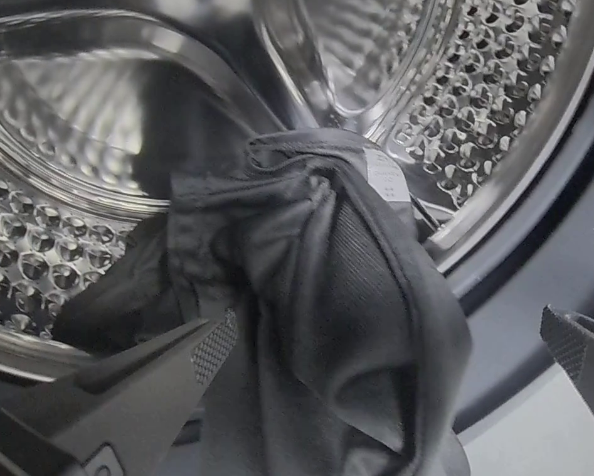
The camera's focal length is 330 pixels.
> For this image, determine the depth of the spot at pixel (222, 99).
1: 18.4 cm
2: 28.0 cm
2
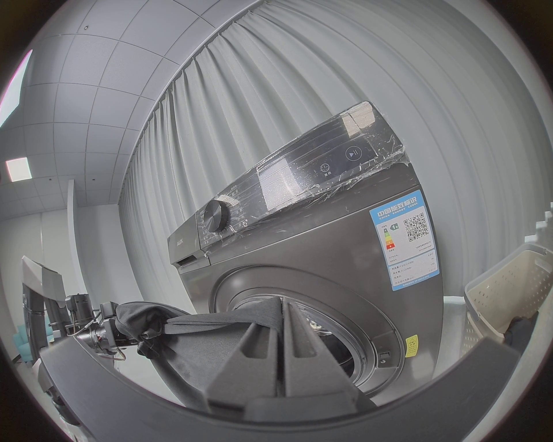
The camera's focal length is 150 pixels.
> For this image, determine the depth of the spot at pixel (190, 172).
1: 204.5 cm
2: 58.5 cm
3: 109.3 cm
3
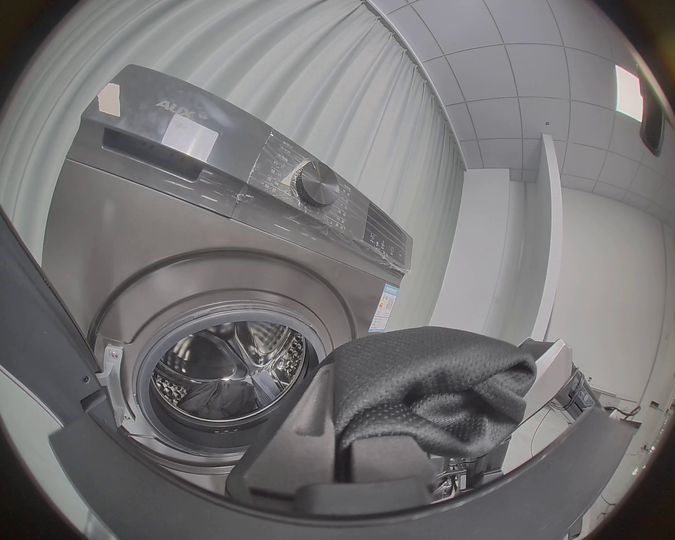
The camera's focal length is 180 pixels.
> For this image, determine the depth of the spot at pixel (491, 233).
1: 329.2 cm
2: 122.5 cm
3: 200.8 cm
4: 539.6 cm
3
